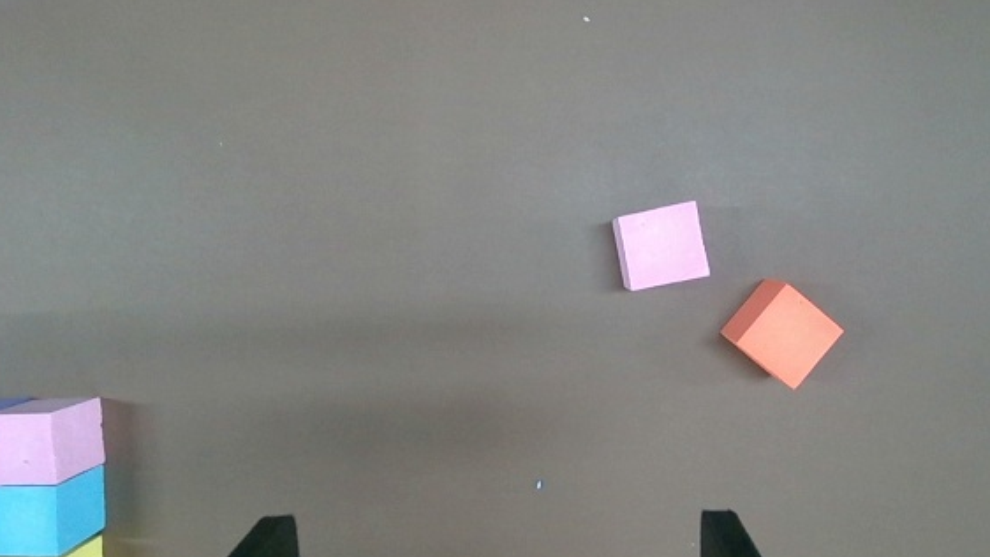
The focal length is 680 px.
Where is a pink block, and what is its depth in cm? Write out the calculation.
Position in the image: (659, 242)
Edges: (620, 254), (701, 238)
Apparent span = √((701 − 620)² + (254 − 238)²) = 83 px
Real span ≈ 6.5 cm
Depth = focal length × real span ÷ apparent span = 680 × 6.5 ÷ 83 = 53.3 cm
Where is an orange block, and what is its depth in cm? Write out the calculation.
Position in the image: (781, 330)
Edges: (745, 301), (818, 361)
Apparent span = √((818 − 745)² + (361 − 301)²) = 94 px
Real span ≈ 7.6 cm
Depth = focal length × real span ÷ apparent span = 680 × 7.6 ÷ 94 = 55.0 cm
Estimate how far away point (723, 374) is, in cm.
59.7
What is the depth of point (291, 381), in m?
0.610
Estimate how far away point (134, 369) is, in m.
0.613
